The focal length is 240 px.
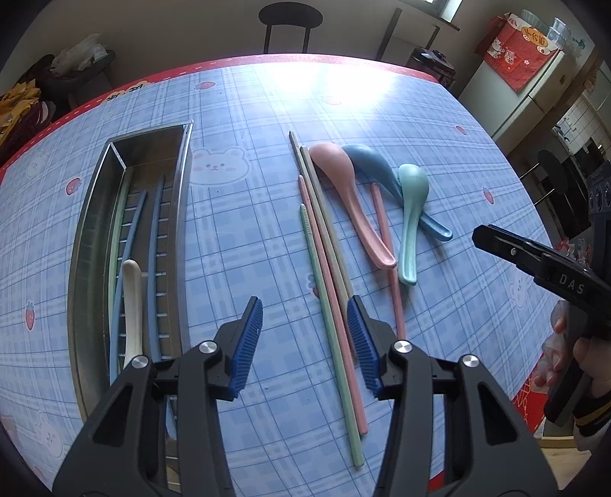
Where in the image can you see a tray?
(90, 229)

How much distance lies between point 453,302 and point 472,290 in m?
0.036

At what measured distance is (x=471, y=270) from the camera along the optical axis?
0.212m

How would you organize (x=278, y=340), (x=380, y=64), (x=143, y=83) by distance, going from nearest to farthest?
(x=278, y=340), (x=143, y=83), (x=380, y=64)

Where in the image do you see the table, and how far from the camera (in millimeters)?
(248, 214), 190 millimeters

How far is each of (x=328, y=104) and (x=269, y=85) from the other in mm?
89

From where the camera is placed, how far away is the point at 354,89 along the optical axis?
30.7 cm

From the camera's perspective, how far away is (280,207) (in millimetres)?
198

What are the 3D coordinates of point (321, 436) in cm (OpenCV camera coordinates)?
(1.2, 14.0, 13.1)

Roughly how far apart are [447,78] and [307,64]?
39.92 inches

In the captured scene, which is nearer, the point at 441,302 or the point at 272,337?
the point at 272,337

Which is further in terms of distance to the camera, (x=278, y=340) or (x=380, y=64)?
(x=380, y=64)

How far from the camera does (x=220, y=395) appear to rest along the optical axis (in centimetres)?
6.2

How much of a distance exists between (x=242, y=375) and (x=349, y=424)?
12.0cm

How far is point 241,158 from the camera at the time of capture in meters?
0.212

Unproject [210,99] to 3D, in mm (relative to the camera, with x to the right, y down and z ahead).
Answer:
(-123, -190, 245)

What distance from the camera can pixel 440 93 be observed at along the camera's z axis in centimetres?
39.4

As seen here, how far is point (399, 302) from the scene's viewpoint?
0.180 m

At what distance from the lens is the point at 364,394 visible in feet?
0.488
